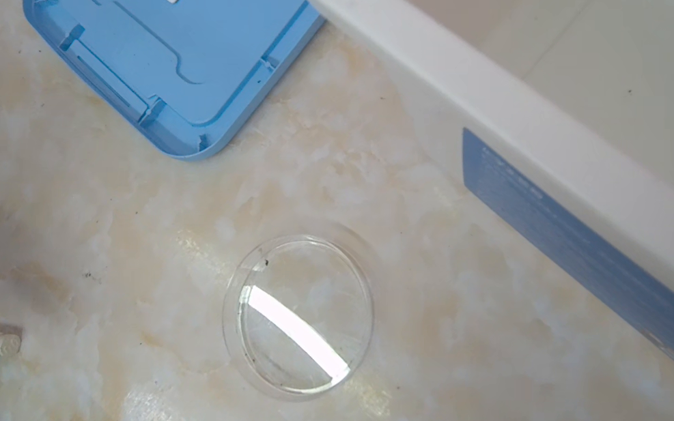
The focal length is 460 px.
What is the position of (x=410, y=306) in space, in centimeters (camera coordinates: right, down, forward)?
(4.2, 5.2, 27.2)

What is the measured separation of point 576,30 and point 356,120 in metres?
0.138

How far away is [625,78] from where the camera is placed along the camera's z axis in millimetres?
268

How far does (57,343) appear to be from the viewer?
318 mm

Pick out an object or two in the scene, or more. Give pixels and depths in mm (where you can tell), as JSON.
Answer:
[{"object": "white bin", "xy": [368, 3], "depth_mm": 121}, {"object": "clear petri dish", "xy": [298, 314]}]

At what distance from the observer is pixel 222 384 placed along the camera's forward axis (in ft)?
0.940

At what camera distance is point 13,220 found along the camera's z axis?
0.348 metres

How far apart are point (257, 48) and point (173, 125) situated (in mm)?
80

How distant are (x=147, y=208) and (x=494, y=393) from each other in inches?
9.81

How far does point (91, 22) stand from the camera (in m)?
0.361

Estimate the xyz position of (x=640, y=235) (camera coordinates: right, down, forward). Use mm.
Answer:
(62, 5, 98)

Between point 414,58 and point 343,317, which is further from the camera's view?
point 343,317

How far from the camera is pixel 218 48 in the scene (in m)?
0.330

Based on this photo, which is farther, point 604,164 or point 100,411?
point 100,411

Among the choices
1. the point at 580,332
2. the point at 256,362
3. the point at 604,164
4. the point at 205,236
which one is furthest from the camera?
the point at 205,236

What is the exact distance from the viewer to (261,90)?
0.306m

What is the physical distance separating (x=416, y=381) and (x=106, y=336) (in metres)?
0.209

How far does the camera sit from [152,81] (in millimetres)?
336
